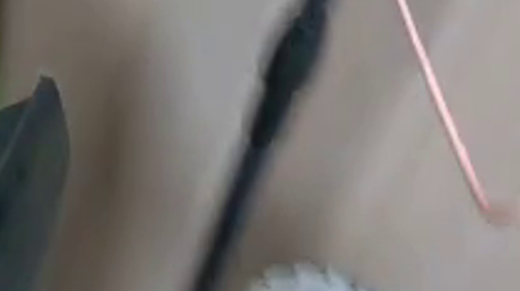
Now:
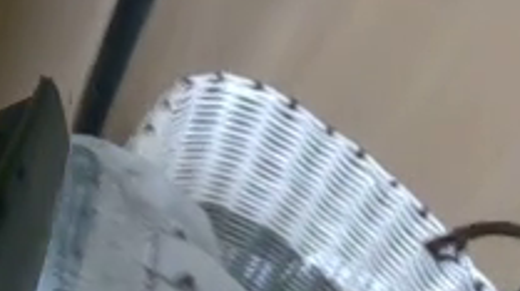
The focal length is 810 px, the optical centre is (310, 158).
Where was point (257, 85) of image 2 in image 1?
[322, 270]
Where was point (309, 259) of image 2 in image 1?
out of view
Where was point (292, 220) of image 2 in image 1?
out of view
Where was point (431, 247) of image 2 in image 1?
out of view
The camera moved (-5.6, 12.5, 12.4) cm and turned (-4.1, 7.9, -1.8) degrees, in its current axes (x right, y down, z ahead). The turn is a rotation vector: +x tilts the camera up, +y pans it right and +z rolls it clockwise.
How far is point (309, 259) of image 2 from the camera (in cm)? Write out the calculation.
Match in image 1: out of view, so can't triangulate
Depth ≈ 75.6 cm
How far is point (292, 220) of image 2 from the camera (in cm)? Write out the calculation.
Match in image 1: out of view, so can't triangulate
Depth ≈ 74.8 cm
